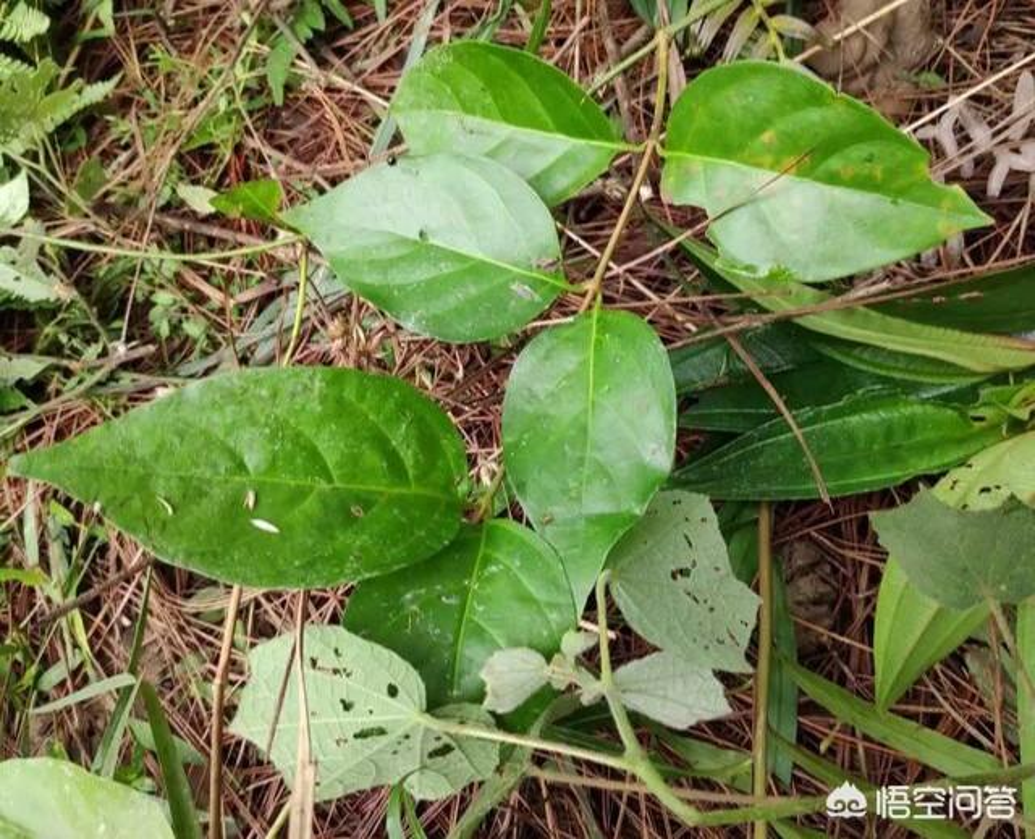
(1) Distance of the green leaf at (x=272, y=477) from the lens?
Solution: 376 mm
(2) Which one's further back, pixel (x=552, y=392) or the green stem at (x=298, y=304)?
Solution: The green stem at (x=298, y=304)
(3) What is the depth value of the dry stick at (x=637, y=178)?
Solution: 399 mm
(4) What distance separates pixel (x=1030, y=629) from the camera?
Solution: 404 mm
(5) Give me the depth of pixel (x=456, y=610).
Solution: 393 mm
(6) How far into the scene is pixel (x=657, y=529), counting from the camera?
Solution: 406 mm
